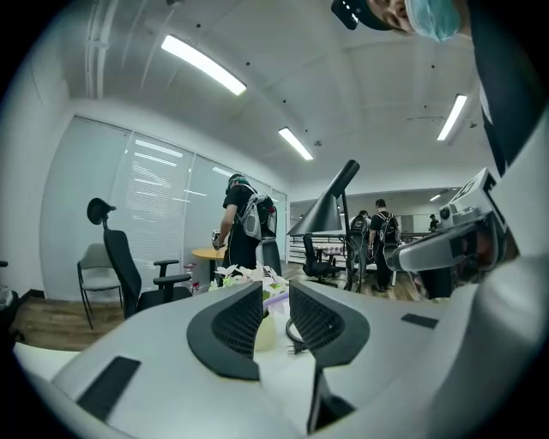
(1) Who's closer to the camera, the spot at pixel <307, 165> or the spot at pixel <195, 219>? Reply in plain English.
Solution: Comparing how far the spot at pixel <307, 165> and the spot at pixel <195, 219> are from the camera, the nearer is the spot at pixel <195, 219>.
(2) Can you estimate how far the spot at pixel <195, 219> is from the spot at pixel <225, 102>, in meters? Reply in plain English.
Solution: The 3D distance between the spot at pixel <225, 102> and the spot at pixel <195, 219> comes to 2.39 m.
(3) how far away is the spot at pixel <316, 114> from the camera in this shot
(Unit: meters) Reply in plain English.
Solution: The spot at pixel <316, 114> sits 2.44 m from the camera.
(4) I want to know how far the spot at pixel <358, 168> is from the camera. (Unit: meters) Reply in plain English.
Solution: The spot at pixel <358, 168> lies at roughly 0.36 m from the camera.
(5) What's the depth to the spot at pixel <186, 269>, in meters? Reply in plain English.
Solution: The depth of the spot at pixel <186, 269> is 1.68 m.
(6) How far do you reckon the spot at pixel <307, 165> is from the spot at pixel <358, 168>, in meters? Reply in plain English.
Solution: A string stretched from the spot at pixel <307, 165> to the spot at pixel <358, 168> would measure 4.25 m.
